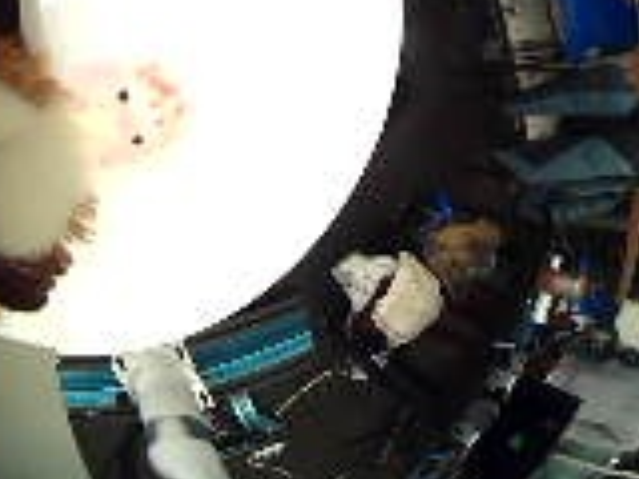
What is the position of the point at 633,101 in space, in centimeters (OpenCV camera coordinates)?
(122.2, -37.5, 68.6)

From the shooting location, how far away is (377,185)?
1453 millimetres

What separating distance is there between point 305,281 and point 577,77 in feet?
5.121

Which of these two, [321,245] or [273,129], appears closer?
[273,129]

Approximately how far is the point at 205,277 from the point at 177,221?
0.293ft

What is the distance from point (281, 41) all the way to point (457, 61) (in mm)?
1652

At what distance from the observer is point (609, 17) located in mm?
640

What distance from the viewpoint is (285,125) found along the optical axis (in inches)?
15.83

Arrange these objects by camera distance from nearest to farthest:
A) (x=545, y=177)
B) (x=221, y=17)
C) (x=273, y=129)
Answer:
(x=221, y=17)
(x=273, y=129)
(x=545, y=177)

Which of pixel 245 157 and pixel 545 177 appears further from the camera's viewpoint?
pixel 545 177

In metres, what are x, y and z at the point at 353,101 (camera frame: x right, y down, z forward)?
(0.052, -0.214, 0.436)

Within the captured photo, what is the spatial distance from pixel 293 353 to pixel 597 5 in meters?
1.655

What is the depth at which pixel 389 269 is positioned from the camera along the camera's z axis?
4.234 ft

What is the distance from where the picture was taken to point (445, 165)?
166.8cm

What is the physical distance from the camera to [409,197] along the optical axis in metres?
1.585

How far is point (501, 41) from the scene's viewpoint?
153.0 cm

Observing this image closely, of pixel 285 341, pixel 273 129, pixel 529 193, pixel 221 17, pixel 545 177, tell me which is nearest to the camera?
pixel 221 17

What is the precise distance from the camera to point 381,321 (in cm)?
132.1

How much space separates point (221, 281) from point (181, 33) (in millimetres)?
337

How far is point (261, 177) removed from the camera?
41.6 centimetres

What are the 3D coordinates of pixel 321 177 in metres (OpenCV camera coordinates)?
(0.002, -0.093, 0.459)

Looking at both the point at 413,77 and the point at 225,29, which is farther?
the point at 413,77
